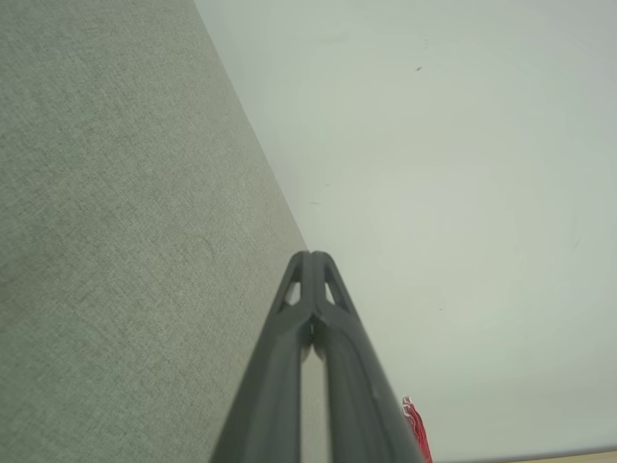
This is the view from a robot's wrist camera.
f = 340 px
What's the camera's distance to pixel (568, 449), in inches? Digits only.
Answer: 42.1
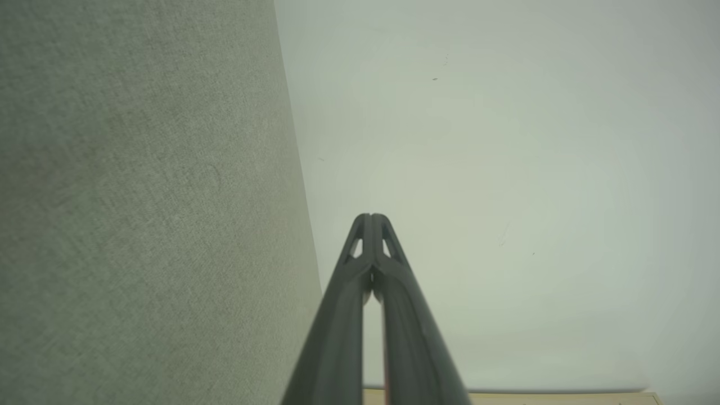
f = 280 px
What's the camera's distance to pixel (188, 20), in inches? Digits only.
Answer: 6.6
